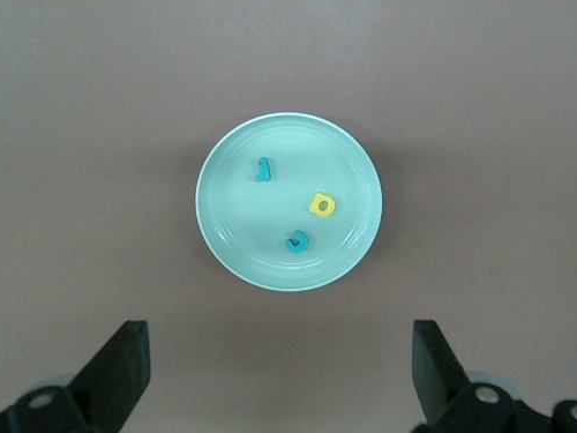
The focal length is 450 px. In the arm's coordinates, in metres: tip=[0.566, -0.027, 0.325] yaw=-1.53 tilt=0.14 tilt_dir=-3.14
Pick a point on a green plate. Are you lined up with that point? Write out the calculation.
Green plate: at (225, 225)
Going straight down, the gripper lands at: (302, 149)
Offset right in the picture ~ -0.086 m
Offset up in the picture ~ -0.082 m
Picture right, in the arm's axes = (cos(yaw), sin(yaw)) = (cos(-1.53), sin(-1.53)) = (0.041, -0.999)
Picture up, in the arm's axes = (-sin(yaw), cos(yaw)) = (0.999, 0.041)
Move = offset right * picture right + offset up * picture up = -0.086 * (0.041, -0.999) + (-0.082) * (0.999, 0.041) = (-0.085, 0.083) m
New position = tip + move = (0.566, -0.027) + (-0.085, 0.083) = (0.481, 0.056) m
Distance to move = sqrt((-0.085)**2 + 0.083**2) = 0.119 m
Lined up (within 0.02 m)? 0.119 >= 0.02, so no
